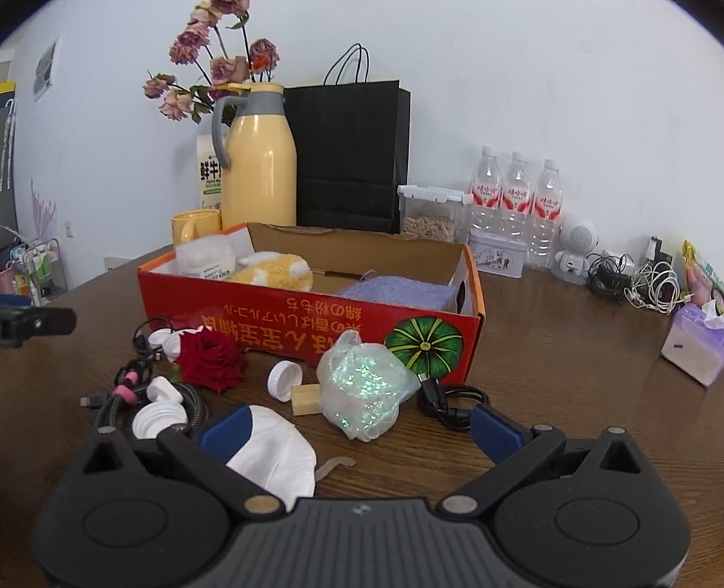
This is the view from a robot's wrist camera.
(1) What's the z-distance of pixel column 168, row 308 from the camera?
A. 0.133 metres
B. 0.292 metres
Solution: B
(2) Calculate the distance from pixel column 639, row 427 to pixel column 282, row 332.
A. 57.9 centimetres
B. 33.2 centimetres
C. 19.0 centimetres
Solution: B
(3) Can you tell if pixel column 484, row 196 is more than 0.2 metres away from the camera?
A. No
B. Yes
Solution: B
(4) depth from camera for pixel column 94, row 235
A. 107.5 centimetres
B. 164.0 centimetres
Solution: A
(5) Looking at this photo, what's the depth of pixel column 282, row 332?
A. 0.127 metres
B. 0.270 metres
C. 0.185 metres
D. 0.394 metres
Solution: B
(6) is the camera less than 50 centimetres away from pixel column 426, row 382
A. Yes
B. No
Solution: A
